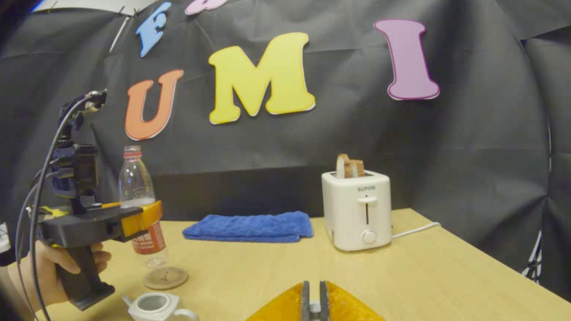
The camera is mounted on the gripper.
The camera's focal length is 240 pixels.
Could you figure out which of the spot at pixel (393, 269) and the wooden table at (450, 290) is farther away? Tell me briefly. The spot at pixel (393, 269), by depth.
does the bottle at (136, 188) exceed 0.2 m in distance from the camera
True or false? True
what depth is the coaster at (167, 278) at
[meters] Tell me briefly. Approximately 0.36 m.
